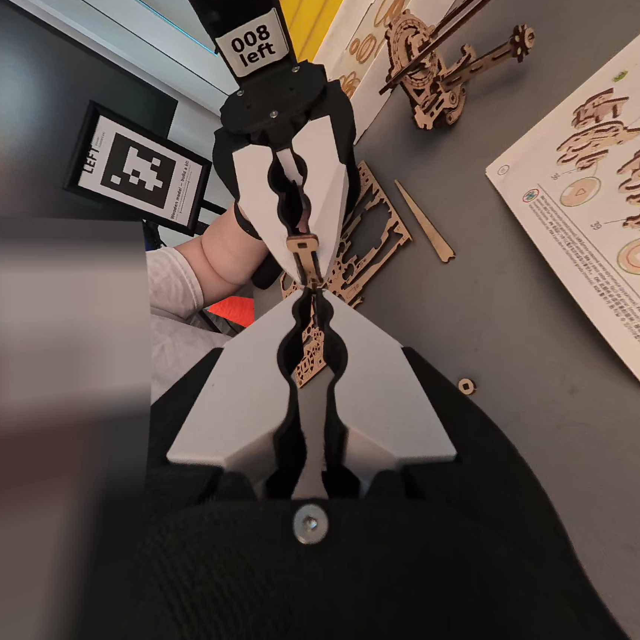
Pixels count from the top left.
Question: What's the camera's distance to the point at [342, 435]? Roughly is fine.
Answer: 7 centimeters.

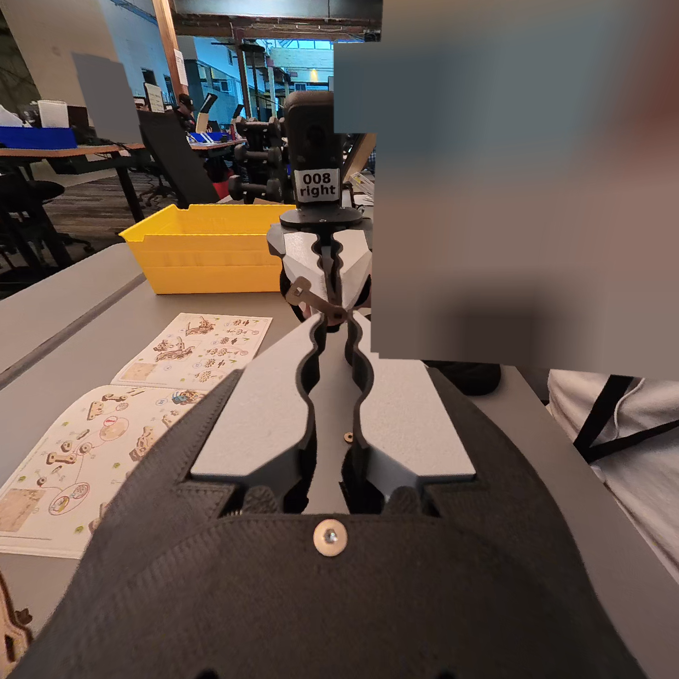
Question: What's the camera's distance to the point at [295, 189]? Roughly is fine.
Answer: 26 centimeters.

